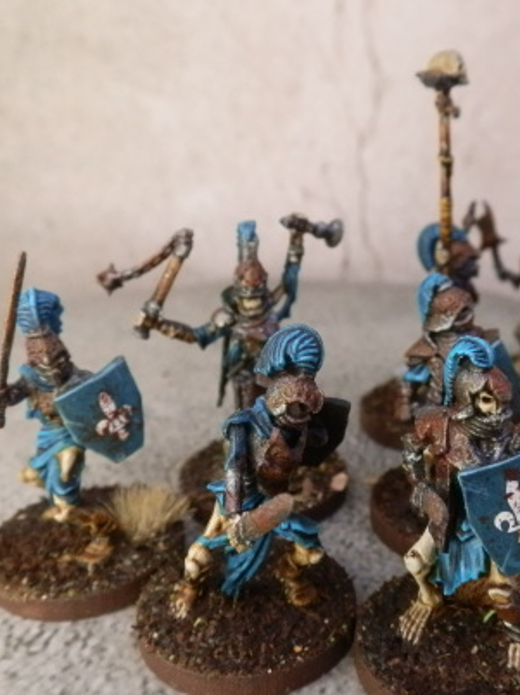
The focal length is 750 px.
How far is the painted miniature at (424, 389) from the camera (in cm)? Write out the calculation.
Edges: (508, 352), (371, 524)
Real span ≈ 2.9 cm
Span in the image = √((508 - 371)² + (524 - 352)²) = 220 px
Depth = focal length · real span / span in the image = 750 · 2.9 / 220 = 9.9 cm
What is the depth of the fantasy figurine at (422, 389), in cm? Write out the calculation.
Edges: (505, 345), (371, 519)
Real span ≈ 2.9 cm
Span in the image = √((505 - 371)² + (519 - 345)²) = 220 px
Depth = focal length · real span / span in the image = 750 · 2.9 / 220 = 9.9 cm
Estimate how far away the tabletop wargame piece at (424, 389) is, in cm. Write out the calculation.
Edges: (507, 351), (371, 524)
Real span ≈ 2.9 cm
Span in the image = √((507 - 371)² + (524 - 351)²) = 220 px
Depth = focal length · real span / span in the image = 750 · 2.9 / 220 = 9.9 cm
